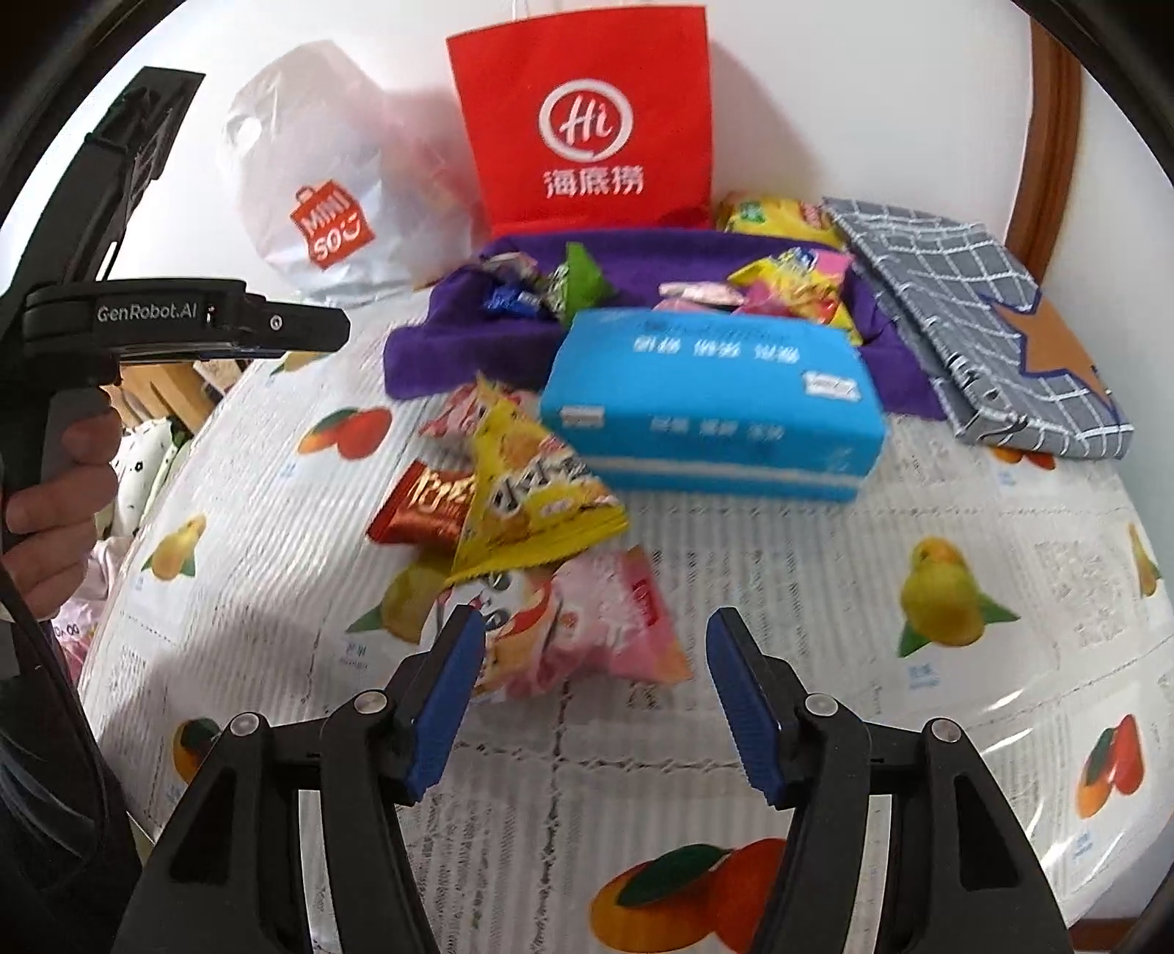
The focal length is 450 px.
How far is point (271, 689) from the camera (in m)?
0.167
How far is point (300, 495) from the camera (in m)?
0.249
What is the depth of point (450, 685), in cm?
8.5
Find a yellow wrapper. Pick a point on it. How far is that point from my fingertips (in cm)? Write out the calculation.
Where the fingertips would meet: pixel (600, 624), depth ≈ 12.9 cm
Yellow wrapper: pixel (540, 508), depth ≈ 16.1 cm
Ahead = object depth - fingertip depth = 16.1 - 12.9 = 3.2 cm
Right of the fingertips ≈ -2.1 cm
Down from the fingertips ≈ -3.4 cm
Straight-line distance = √(ahead² + right² + down²) = √(3.2² + (-2.1)² + (-3.4)²) = 5.1 cm
